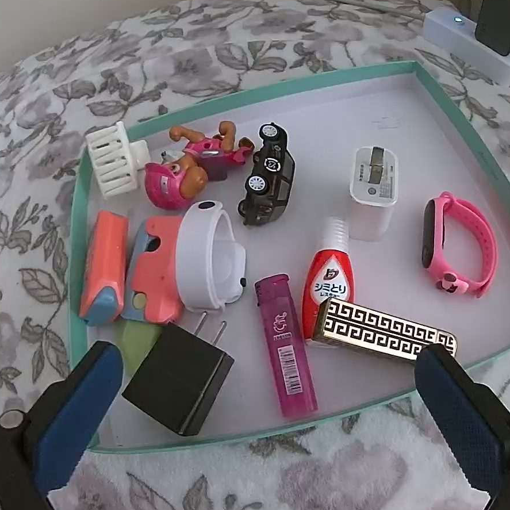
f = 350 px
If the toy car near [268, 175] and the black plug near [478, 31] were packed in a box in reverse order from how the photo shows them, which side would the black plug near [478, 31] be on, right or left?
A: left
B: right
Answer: A
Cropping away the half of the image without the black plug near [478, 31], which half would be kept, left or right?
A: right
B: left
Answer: A
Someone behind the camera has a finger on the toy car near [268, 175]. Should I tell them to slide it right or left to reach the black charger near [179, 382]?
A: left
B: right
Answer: A
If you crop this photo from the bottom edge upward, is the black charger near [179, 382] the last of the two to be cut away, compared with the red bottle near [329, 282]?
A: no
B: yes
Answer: A
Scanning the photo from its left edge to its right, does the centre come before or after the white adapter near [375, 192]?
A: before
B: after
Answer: A
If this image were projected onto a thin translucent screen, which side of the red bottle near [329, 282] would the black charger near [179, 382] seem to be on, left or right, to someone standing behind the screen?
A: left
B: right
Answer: B
